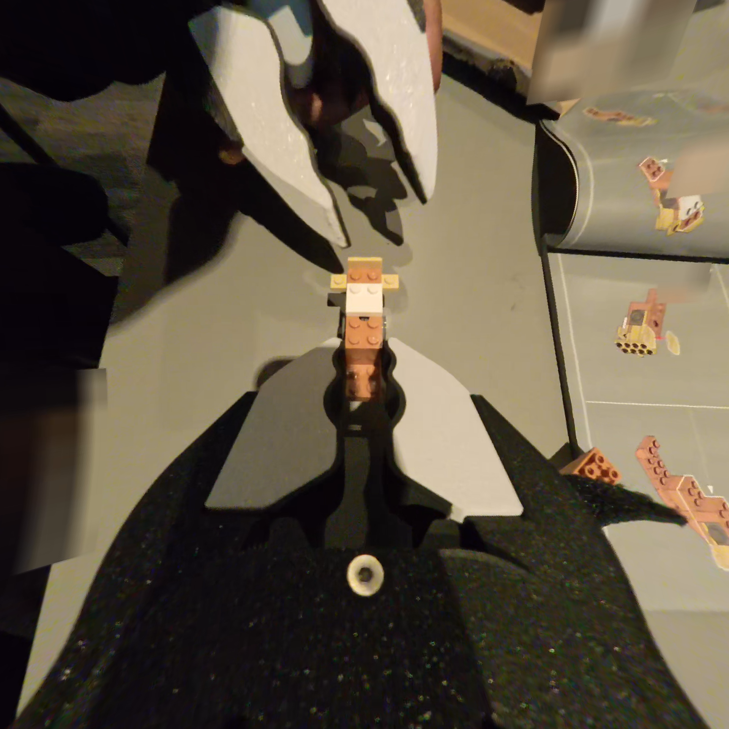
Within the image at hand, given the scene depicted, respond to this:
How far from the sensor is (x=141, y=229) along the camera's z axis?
0.181m

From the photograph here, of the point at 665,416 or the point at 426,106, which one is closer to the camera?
the point at 426,106

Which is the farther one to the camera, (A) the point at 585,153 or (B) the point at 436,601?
(A) the point at 585,153

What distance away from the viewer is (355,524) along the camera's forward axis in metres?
0.144

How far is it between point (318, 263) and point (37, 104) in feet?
6.285

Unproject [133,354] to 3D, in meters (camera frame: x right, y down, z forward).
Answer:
(-0.121, -0.005, 0.160)

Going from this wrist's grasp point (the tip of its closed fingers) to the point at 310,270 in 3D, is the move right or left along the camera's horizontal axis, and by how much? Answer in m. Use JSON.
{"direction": "left", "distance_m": 0.032}

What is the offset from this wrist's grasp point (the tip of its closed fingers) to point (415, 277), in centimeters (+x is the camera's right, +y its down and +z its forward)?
(3.0, -4.2, 3.8)

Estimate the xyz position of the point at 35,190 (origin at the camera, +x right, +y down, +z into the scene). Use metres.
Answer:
(-0.282, -0.149, 0.262)

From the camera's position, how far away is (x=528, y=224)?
7.77 inches

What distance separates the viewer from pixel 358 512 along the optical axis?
5.71 inches

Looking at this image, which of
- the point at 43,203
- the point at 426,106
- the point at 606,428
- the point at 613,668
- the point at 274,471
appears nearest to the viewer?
the point at 613,668

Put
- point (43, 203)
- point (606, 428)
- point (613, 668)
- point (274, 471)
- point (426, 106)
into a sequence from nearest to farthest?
1. point (613, 668)
2. point (274, 471)
3. point (426, 106)
4. point (606, 428)
5. point (43, 203)

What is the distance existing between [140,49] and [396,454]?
27.4 centimetres

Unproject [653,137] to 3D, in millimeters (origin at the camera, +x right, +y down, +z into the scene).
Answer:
(168, -132, 178)

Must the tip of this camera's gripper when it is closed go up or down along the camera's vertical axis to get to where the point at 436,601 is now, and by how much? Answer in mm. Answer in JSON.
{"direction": "down", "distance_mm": 46}

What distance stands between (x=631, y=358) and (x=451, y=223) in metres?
0.129

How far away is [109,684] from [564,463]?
0.179 metres

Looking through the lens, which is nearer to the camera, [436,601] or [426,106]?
[436,601]

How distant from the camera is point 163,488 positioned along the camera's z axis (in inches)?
2.61

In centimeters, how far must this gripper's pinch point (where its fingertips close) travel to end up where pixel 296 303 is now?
5.5

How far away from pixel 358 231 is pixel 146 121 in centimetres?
162.7

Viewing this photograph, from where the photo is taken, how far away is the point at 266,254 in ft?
0.595

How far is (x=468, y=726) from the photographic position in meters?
0.036

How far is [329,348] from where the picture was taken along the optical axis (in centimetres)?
11.6

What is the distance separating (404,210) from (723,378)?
0.668ft

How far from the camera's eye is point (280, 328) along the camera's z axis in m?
0.169
